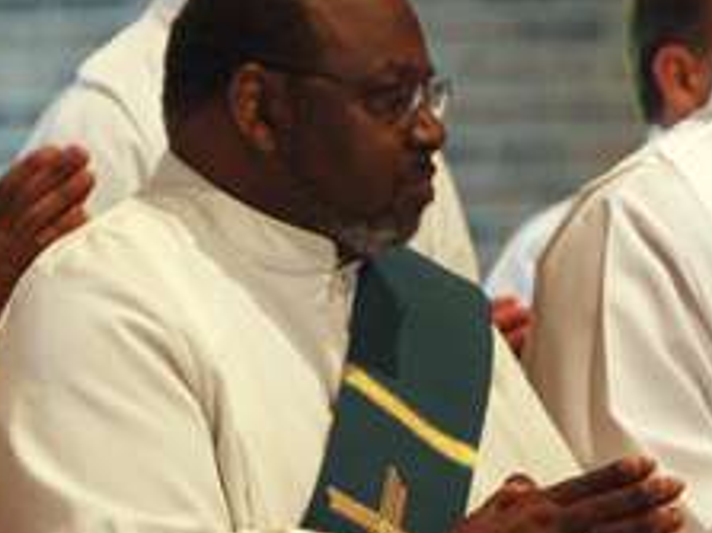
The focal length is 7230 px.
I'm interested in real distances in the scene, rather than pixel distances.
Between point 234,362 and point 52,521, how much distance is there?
367mm

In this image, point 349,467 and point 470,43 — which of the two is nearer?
point 349,467

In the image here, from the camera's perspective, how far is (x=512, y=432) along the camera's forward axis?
878 cm

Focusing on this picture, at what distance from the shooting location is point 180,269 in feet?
27.8

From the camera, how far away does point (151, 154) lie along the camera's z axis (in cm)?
1057

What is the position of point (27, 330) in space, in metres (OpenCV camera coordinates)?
(-0.38, 0.07, 8.36)

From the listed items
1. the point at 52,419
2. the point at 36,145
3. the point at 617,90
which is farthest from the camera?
the point at 617,90

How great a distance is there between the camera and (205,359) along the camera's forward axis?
27.2 feet

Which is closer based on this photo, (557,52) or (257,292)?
(257,292)

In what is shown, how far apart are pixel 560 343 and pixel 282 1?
3.86ft

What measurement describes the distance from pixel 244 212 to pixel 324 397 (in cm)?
26

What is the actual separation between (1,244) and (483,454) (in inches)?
41.0

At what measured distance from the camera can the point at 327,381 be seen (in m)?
8.55

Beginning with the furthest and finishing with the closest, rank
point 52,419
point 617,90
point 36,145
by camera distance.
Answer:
1. point 617,90
2. point 36,145
3. point 52,419

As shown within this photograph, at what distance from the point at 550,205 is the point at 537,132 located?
0.71ft

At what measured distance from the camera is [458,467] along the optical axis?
852 cm

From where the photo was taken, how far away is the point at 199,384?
8287mm

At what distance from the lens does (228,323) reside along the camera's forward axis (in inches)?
331

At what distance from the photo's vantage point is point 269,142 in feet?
28.2

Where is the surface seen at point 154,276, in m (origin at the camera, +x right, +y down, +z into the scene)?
(-0.23, 0.01, 8.40)

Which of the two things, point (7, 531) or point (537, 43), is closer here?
point (7, 531)

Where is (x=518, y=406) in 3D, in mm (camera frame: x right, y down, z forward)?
(199, 172, 8854)

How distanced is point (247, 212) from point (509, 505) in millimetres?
756
